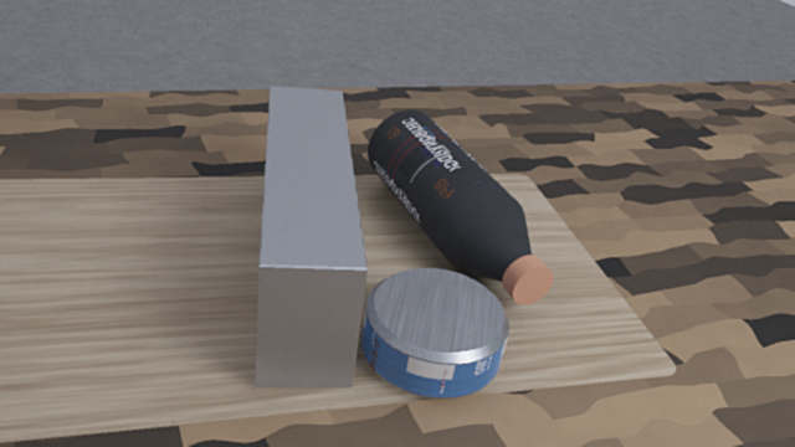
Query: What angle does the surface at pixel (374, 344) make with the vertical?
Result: 0 degrees.
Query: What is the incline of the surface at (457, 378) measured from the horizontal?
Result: 90 degrees.
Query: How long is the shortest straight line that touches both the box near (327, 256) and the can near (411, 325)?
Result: 0.8 centimeters.
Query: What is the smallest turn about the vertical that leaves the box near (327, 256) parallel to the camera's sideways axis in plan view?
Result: 83 degrees.
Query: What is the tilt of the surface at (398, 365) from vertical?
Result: 0 degrees.
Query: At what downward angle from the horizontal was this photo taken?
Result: 32 degrees.
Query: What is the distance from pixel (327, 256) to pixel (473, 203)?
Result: 14.7 centimeters.
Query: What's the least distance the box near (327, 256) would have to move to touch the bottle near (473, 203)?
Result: 2.8 centimeters.
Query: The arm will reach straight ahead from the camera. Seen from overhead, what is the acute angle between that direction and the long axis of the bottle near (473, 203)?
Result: 29 degrees.
